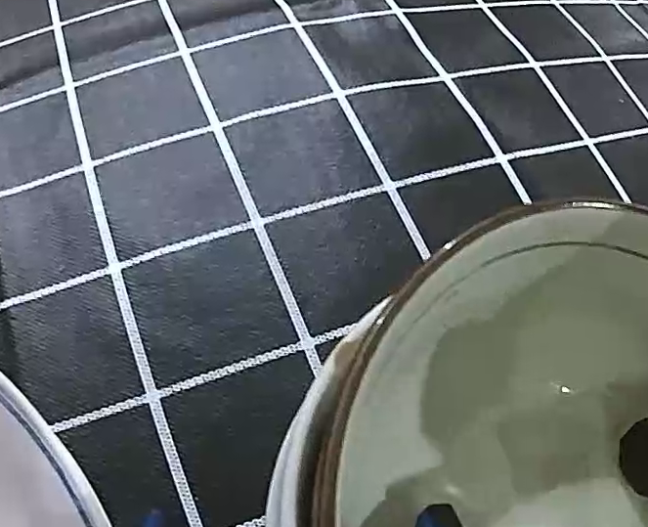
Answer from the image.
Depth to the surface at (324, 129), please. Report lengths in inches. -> 8.3 in.
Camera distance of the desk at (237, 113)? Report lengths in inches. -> 8.3 in.
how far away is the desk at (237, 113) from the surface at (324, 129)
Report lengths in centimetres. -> 3.1 cm.
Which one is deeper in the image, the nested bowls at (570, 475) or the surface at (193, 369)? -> The surface at (193, 369).
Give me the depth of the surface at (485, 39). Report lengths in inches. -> 9.8 in.
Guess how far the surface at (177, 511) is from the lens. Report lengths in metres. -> 0.144 m.
